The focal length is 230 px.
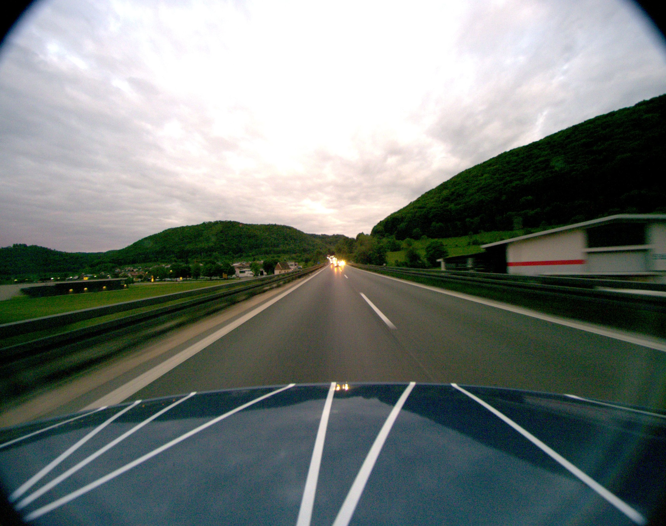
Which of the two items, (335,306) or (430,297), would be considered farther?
(430,297)

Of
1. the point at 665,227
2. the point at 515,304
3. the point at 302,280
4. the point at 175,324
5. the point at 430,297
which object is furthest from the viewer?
the point at 665,227

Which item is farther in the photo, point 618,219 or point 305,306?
point 618,219

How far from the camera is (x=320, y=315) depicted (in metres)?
7.58

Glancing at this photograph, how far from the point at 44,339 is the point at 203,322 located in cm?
417

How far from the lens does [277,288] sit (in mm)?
16670

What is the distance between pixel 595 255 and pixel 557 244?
12.6 feet

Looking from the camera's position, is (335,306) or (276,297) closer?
(335,306)

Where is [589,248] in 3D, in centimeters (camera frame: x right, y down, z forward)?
(3214, -217, 2949)

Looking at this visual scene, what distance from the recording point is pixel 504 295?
339 inches

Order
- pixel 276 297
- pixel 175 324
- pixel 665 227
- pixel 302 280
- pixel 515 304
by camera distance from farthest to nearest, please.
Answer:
pixel 665 227 > pixel 302 280 > pixel 276 297 > pixel 515 304 > pixel 175 324

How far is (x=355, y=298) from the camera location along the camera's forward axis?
11.0m

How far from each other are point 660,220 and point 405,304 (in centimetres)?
3806

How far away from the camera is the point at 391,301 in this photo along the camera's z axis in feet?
31.5

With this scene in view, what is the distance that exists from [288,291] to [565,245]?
37.3 m

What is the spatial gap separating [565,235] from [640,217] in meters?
6.14

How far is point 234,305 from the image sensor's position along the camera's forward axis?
1015 cm

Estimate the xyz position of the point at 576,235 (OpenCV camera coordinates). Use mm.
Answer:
(31220, -3845, 30090)

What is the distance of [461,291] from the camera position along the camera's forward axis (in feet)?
36.2

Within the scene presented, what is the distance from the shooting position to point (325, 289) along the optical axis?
14978 millimetres

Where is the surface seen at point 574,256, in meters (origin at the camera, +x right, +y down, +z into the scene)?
(31.11, -1.12, 30.32)

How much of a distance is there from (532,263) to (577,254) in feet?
15.0

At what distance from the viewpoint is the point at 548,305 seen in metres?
6.91
